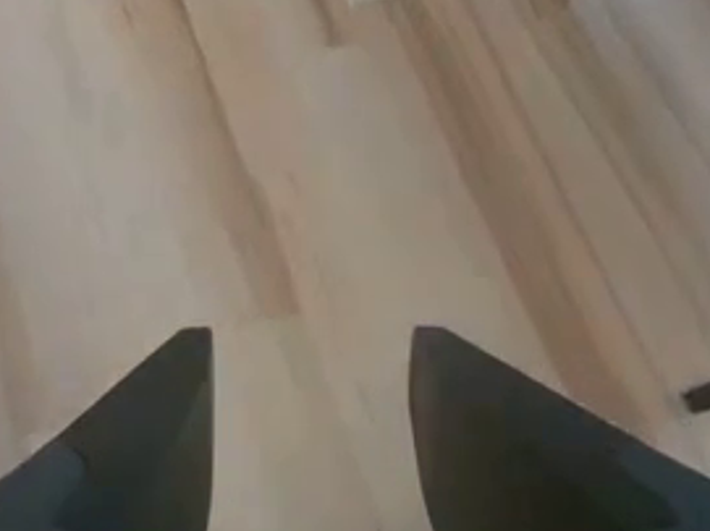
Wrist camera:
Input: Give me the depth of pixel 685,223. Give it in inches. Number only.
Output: 19.3
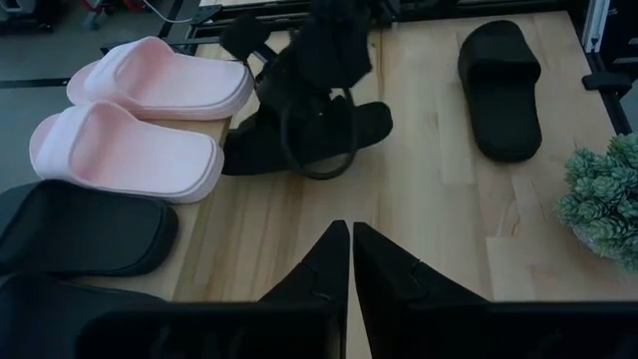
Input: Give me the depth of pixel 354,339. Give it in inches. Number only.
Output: 15.2
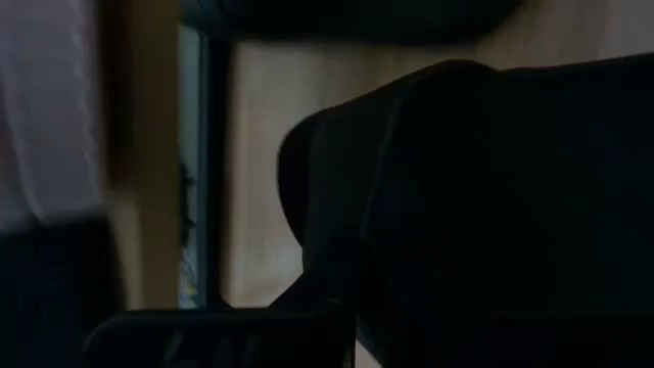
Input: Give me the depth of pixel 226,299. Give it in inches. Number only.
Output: 13.9
